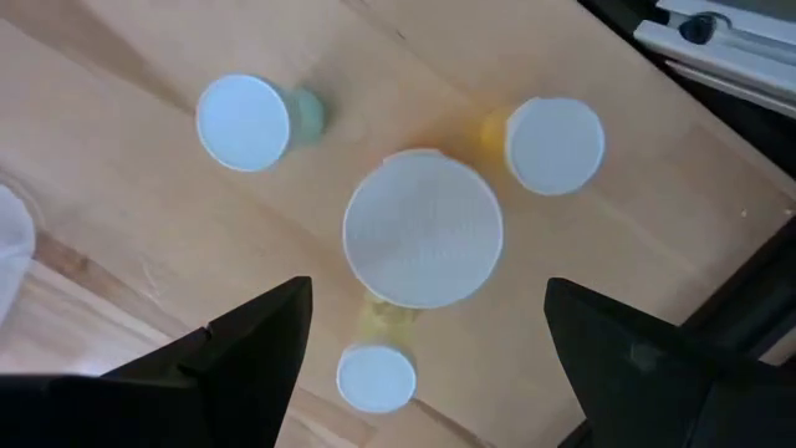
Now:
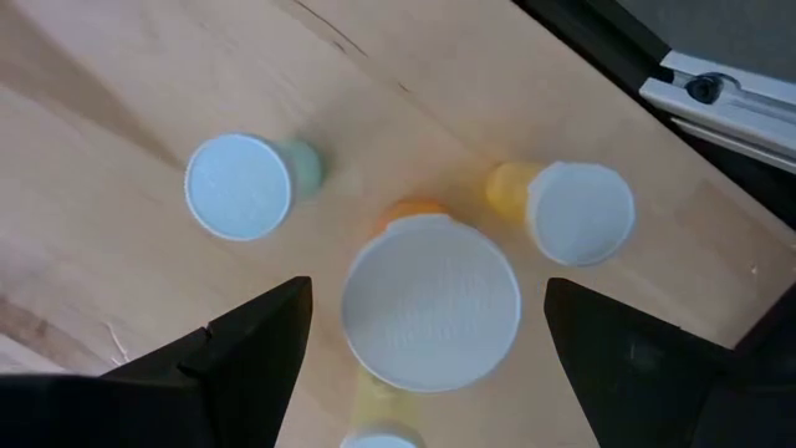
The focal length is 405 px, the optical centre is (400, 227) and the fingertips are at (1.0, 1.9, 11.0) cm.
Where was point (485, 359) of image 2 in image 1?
[471, 280]
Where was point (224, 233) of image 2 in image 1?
[230, 164]
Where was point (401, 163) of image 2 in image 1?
[399, 111]
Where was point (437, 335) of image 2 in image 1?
[427, 258]
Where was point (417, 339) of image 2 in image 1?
[409, 260]
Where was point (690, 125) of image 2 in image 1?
[685, 67]
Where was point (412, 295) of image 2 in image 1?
[403, 221]
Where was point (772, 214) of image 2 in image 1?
[766, 157]
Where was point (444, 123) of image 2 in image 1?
[441, 71]
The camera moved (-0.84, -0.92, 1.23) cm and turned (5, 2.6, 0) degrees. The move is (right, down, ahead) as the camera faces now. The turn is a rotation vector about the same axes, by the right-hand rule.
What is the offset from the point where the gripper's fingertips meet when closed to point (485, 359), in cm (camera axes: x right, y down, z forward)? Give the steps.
Same point in image 1: (471, 280)
Lens distortion: small
With the camera's turn undone = (471, 280) rotated by (-5, -2.6, 0) degrees = (453, 316)
Parallax in y = 316 - 359 = -43 px
Pixels from centre = 316 - 227 = 89 px
Depth = (focal length * move down - pixels from centre * move ahead) / parallax = (405 * (-0.92) - 89 * 1.23) / (-43) = (-372.6 - 109.47) / (-43) = -482.07 / (-43) = 11.2 cm
Right of the camera = (x - centre x) * depth / focal length = (485 - 400) * 11.2 / 405 = 2.4 cm
Down from the camera = (y - centre y) * depth / focal length = (359 - 227) * 11.2 / 405 = 3.7 cm
Offset = (right, down, depth) - fingertips = (2.4, 3.7, 11.2) - (1.0, 1.9, 11.0) = (1.4, 1.8, 0.2) cm
Between the fingers? maybe
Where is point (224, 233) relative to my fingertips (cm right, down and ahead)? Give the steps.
Same point in image 1: (230, 164)
Lens distortion: small
With the camera's turn undone = (230, 164) rotated by (-5, -2.6, 0) degrees = (210, 199)
Parallax in y = 199 - 233 = -34 px
Pixels from centre = 199 - 227 = -28 px
Depth = (focal length * move down - pixels from centre * move ahead) / parallax = (405 * (-0.92) - (-28) * 1.23) / (-34) = (-372.6 - (-34.44)) / (-34) = -338.16 / (-34) = 9.9 cm
Right of the camera = (x - centre x) * depth / focal length = (224 - 400) * 9.9 / 405 = -4.3 cm
Down from the camera = (y - centre y) * depth / focal length = (233 - 227) * 9.9 / 405 = 0.1 cm
Offset = (right, down, depth) - fingertips = (-4.3, 0.1, 9.9) - (1.0, 1.9, 11.0) = (-5.3, -1.8, -1.1) cm
Between the fingers? no
